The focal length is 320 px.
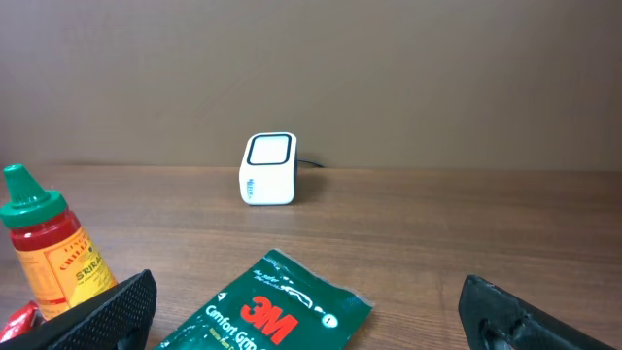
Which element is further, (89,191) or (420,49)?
(89,191)

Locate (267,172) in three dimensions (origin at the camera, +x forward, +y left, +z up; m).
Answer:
(0.505, 0.064, 0.002)

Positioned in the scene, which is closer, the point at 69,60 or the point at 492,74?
the point at 492,74

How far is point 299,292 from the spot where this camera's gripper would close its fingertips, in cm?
24.4

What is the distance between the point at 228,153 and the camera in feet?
2.227

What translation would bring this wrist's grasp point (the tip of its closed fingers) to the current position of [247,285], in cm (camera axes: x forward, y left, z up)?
(23.6, 6.4, -8.3)

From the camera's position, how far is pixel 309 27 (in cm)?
53.8

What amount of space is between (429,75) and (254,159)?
33.1 cm

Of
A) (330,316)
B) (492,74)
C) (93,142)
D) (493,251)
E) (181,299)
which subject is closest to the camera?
(330,316)

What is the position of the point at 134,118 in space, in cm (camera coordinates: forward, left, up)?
(68.5, 37.9, 12.2)

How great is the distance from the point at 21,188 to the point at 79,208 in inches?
14.88

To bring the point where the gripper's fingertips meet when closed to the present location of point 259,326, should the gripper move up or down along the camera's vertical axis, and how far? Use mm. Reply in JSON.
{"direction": "down", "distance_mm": 104}

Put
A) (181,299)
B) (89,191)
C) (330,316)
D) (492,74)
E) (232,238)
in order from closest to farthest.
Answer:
(330,316)
(181,299)
(232,238)
(492,74)
(89,191)

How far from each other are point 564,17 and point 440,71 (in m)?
0.181

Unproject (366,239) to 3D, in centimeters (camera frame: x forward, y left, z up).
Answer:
(42.2, -7.9, -8.8)

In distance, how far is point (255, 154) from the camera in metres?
0.540

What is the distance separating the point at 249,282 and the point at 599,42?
60.7 cm

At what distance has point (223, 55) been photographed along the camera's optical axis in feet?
1.929

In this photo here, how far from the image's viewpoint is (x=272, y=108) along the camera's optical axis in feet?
2.021

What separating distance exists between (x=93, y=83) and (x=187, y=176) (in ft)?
0.932

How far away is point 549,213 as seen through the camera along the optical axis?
447 mm

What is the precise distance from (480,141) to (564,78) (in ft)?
0.500

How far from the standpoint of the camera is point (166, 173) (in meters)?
0.682

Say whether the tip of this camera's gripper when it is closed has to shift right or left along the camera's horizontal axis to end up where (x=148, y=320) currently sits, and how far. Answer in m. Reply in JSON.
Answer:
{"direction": "left", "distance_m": 0.047}

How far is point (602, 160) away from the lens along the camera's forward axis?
1.787ft

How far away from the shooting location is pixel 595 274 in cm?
33.8

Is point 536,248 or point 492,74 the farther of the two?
point 492,74
